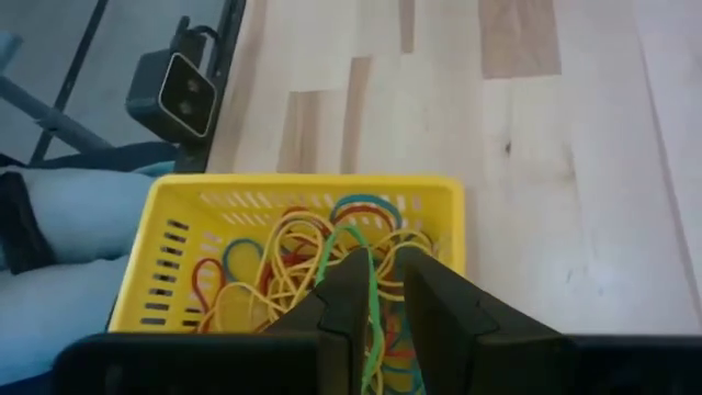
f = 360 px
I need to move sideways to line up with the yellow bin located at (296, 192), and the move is 4 centimetres left.
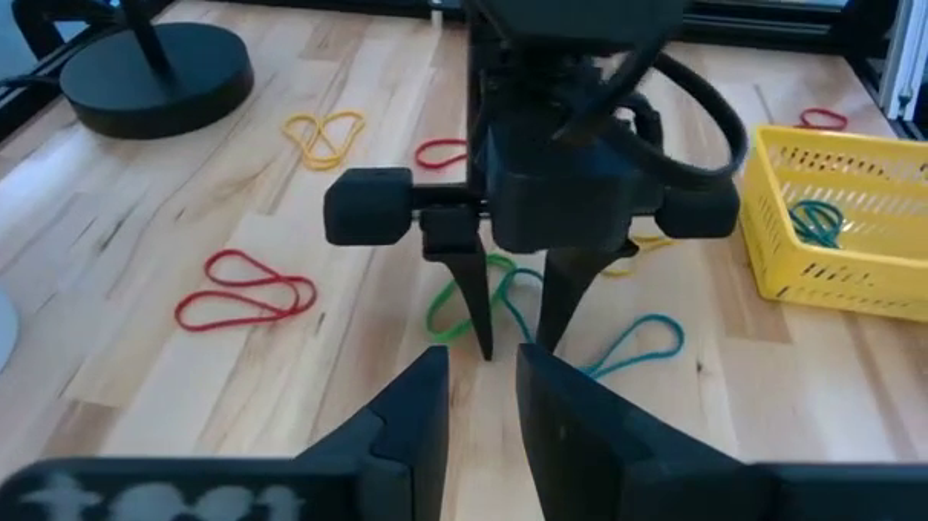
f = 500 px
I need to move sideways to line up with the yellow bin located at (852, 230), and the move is 27 centimetres right.
